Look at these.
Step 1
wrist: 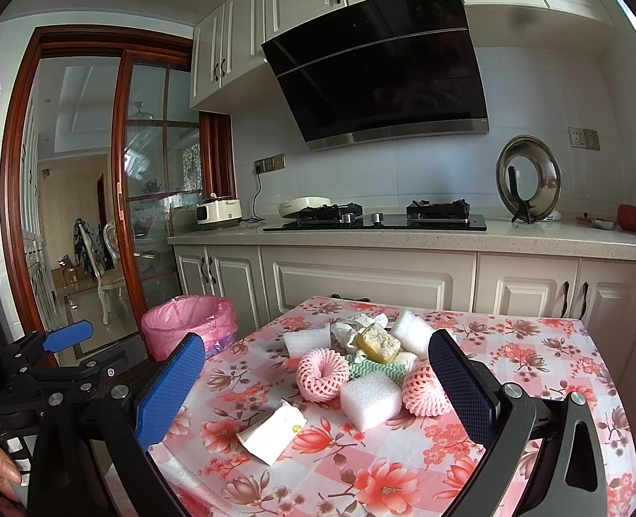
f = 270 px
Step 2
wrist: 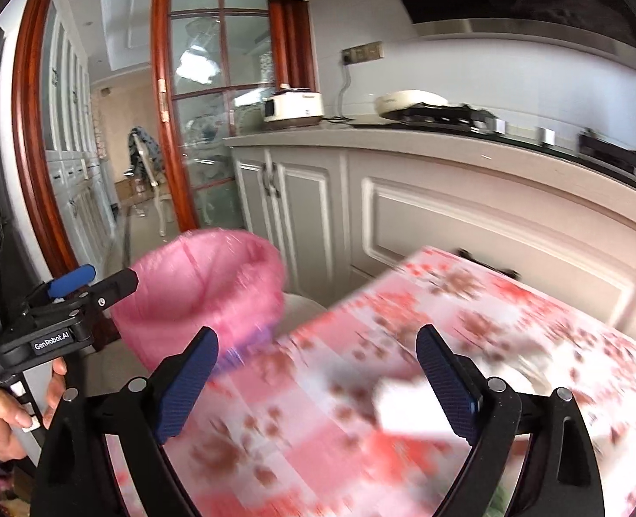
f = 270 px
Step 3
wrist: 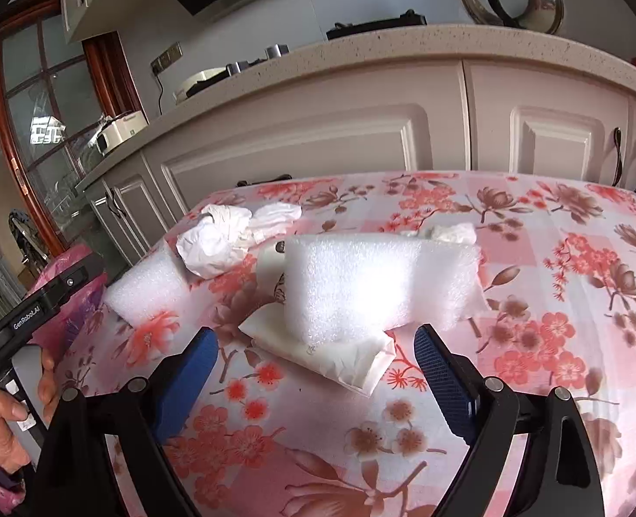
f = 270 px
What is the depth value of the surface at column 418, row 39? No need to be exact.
22 cm.

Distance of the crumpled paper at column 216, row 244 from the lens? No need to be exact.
23 cm.

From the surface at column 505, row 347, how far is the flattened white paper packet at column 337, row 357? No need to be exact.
11 cm.

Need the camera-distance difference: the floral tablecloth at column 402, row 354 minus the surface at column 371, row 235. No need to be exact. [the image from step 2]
-37 cm.

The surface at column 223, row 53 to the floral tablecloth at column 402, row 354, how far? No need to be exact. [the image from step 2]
152 cm.

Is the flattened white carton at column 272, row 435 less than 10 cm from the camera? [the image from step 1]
No.

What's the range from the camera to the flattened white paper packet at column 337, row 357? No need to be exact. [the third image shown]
13 cm.

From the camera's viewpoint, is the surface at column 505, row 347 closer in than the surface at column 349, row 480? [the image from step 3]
No.

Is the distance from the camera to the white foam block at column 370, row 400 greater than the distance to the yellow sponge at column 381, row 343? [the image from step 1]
No.

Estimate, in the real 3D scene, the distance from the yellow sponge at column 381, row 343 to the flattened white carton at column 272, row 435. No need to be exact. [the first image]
22 cm.

